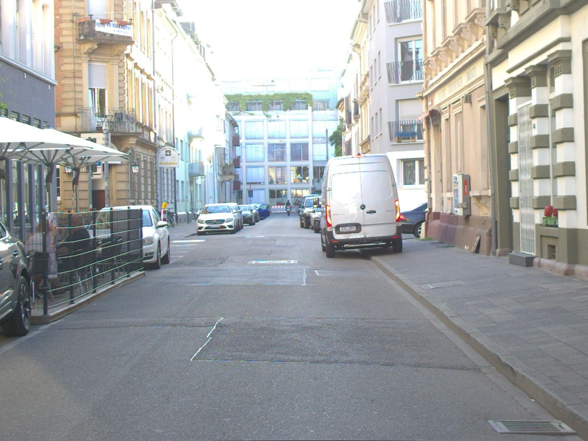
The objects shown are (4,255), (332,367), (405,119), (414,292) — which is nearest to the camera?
(332,367)

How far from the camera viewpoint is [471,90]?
107 feet

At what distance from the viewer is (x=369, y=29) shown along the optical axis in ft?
239

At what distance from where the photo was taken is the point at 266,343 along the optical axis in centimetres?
1390

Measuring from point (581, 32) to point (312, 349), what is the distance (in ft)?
28.4

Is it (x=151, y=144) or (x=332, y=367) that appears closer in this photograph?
(x=332, y=367)

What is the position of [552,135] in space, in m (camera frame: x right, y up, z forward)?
(4.50, 1.47, 21.93)

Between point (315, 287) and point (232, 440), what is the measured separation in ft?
47.1

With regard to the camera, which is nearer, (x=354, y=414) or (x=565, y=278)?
(x=354, y=414)

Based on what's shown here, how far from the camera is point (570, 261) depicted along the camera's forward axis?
2057 centimetres

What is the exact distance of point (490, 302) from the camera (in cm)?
1818

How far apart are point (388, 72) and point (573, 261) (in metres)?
45.2

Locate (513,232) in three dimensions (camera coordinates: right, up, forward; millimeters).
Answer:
(4706, -263, 26999)

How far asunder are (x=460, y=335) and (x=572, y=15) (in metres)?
6.52

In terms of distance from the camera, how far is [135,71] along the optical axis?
5606cm

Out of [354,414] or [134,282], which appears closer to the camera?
[354,414]

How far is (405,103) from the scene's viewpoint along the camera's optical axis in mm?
55761

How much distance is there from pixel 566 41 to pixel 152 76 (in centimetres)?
4499

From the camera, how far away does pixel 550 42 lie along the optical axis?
21.4 m

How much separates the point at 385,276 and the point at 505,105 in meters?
4.47

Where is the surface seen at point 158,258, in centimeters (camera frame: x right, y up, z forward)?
(-300, -82, 2789)

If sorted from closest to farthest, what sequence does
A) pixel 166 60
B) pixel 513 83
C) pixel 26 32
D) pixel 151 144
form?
pixel 513 83, pixel 26 32, pixel 151 144, pixel 166 60

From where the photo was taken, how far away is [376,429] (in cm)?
882
